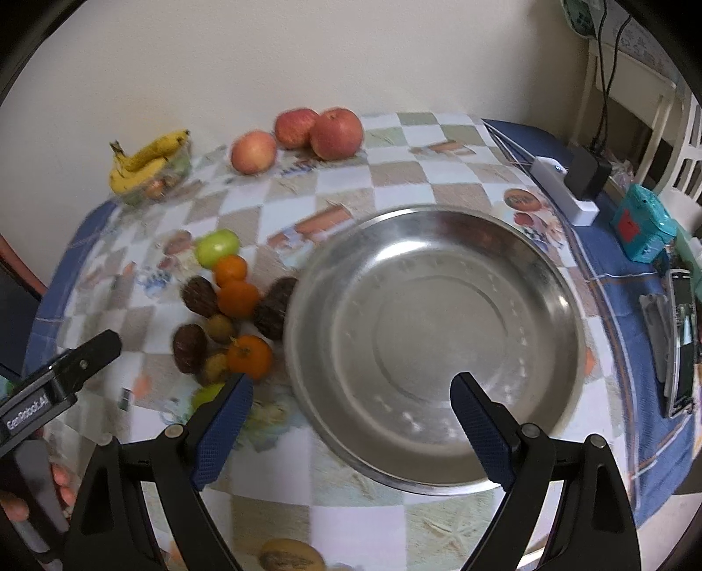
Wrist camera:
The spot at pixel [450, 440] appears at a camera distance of 165 millimetres.
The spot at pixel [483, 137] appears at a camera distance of 348 millimetres.
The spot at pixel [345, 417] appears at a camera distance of 173 millimetres.
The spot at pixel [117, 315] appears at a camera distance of 266 millimetres.
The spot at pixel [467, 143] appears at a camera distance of 345 millimetres.
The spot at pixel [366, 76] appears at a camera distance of 351 millimetres.
